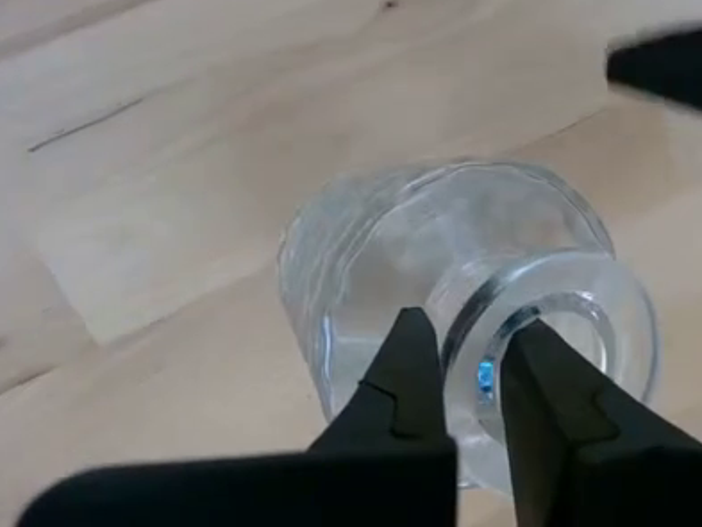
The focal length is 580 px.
Query: Tell me how far into the scene the spot at (227, 324) sits, measured from the camera. Round it.
Result: about 22cm
Query: Can you tell how much farther the camera is from the spot at (486, 143) than from the spot at (631, 431)? Round it.
Result: about 15cm
Query: What's the distance to the spot at (259, 449) from the camera position? Round it.
Result: about 23cm
